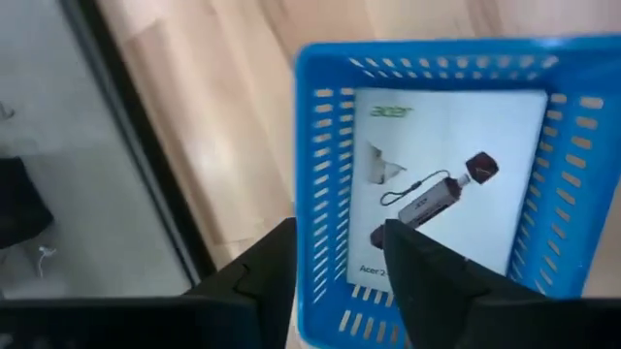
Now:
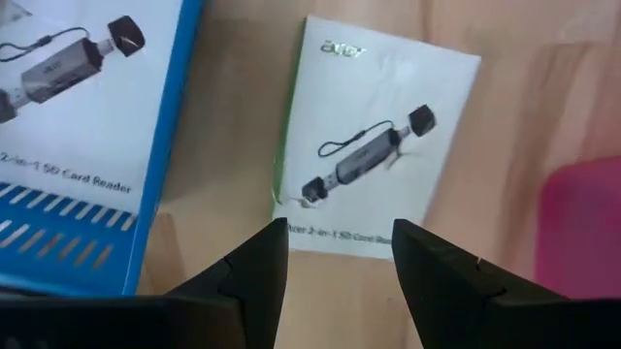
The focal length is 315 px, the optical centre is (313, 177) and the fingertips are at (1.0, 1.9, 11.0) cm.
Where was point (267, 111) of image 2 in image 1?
out of view
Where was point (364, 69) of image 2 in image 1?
out of view
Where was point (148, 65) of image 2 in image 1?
[502, 183]
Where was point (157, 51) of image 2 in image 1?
[511, 169]
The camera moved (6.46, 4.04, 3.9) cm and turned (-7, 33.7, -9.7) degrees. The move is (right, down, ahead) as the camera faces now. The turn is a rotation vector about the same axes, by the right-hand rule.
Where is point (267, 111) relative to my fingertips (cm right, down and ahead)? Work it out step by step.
Same point in image 1: out of view, so can't triangulate
Depth by eye: about 16.2 cm
Right of the camera = (x - centre x) * depth / focal length = (267 - 313) * 16.2 / 315 = -2.4 cm
Down from the camera = (y - centre y) * depth / focal length = (111 - 177) * 16.2 / 315 = -3.4 cm
From the fingertips = (right, down, depth) - fingertips = (-2.4, -3.4, 16.2) - (1.0, 1.9, 11.0) = (-3.4, -5.3, 5.2) cm
Between the fingers? no
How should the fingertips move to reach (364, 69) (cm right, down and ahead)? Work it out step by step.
Same point in image 1: out of view, so can't triangulate
Depth by eye: about 15.3 cm
Right of the camera = (x - centre x) * depth / focal length = (364 - 313) * 15.3 / 315 = 2.5 cm
Down from the camera = (y - centre y) * depth / focal length = (69 - 177) * 15.3 / 315 = -5.2 cm
From the fingertips = (right, down, depth) - fingertips = (2.5, -5.2, 15.3) - (1.0, 1.9, 11.0) = (1.5, -7.1, 4.3) cm
Between the fingers? no
